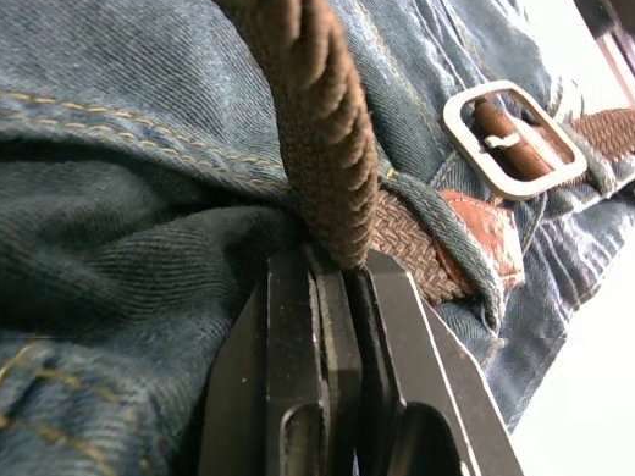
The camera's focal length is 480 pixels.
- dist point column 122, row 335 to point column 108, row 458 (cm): 2.2
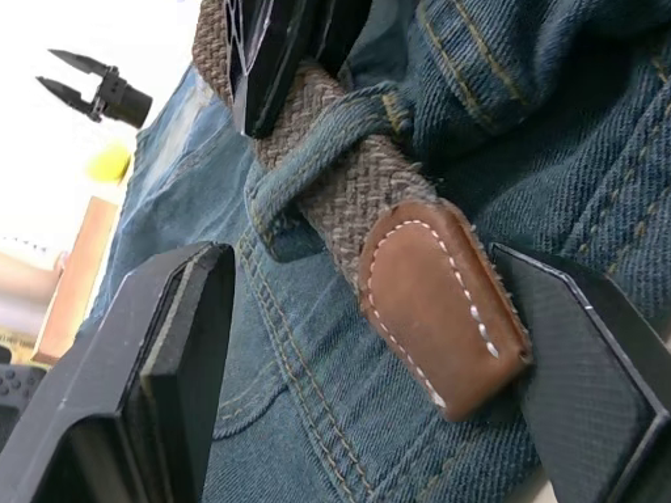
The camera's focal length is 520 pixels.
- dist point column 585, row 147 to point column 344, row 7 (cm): 7.6
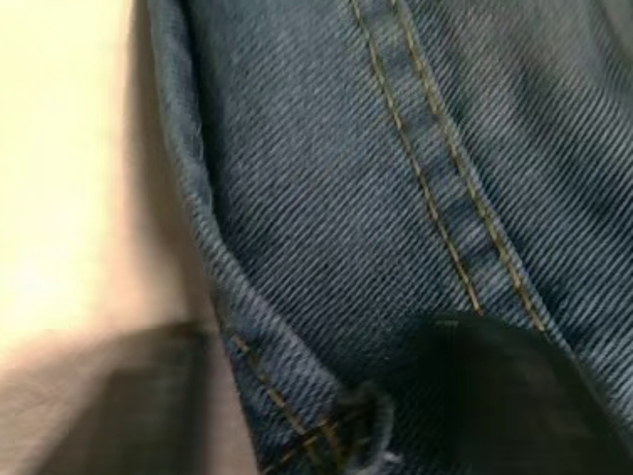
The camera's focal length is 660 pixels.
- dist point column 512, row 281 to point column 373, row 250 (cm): 2.2
